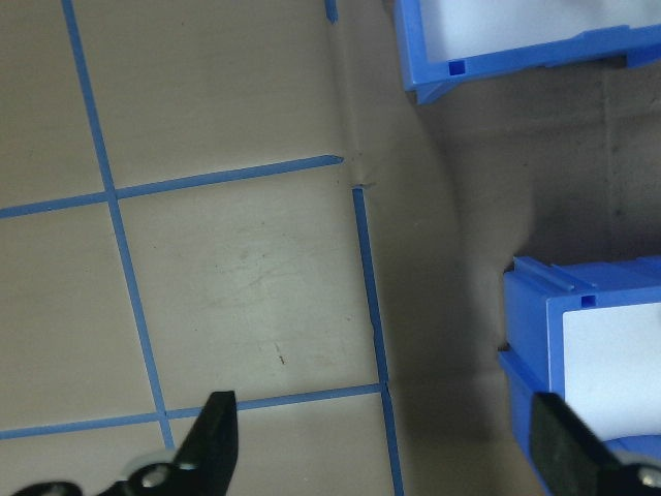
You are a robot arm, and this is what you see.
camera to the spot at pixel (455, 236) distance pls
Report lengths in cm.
46.3 cm
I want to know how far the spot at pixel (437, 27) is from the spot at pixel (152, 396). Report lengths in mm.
457 mm
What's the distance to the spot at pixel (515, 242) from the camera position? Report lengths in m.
0.462 m
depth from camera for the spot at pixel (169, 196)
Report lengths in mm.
467 mm
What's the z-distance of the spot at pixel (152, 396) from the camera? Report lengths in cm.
50.6 cm
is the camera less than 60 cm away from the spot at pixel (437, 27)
yes
